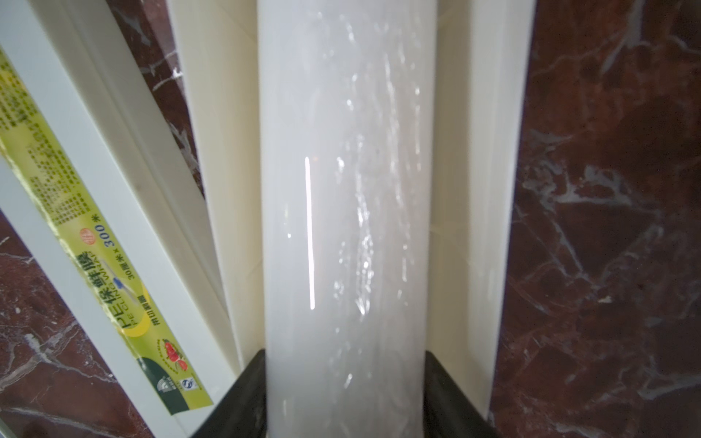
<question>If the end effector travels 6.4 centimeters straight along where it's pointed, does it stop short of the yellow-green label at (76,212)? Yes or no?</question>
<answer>no</answer>
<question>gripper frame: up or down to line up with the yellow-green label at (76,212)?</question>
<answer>up</answer>
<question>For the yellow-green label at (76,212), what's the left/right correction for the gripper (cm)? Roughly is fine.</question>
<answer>left: 13 centimeters</answer>
